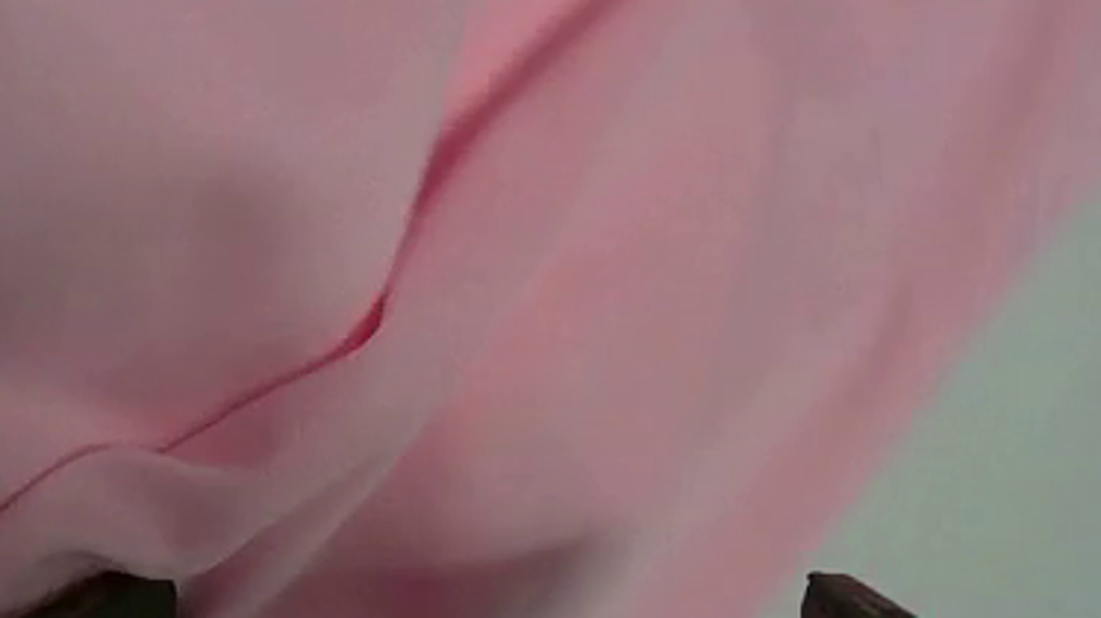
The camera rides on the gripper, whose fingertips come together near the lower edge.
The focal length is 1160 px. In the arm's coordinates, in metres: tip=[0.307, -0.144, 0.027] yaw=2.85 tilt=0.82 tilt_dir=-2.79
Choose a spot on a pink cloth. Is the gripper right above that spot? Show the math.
Pink cloth: at (448, 189)
Where the gripper would land: (377, 536)
Offset right in the image ≈ 0.013 m
Offset up in the image ≈ 0.047 m
Image right, in the arm's axes = (cos(yaw), sin(yaw)) = (cos(2.85), sin(2.85)) = (-0.958, 0.287)
Image up, in the arm's axes = (-sin(yaw), cos(yaw)) = (-0.287, -0.958)
Move = offset right × image right + offset up × image up = 0.013 × (-0.958, 0.287) + 0.047 × (-0.287, -0.958) = (-0.026, -0.041) m
Goal = tip + move = (0.307, -0.144) + (-0.026, -0.041) = (0.281, -0.185) m
Length of the move = √((-0.026)² + (-0.041)²) = 0.049 m
Lined up (within 0.02 m)? 0.049 ≥ 0.02, so no
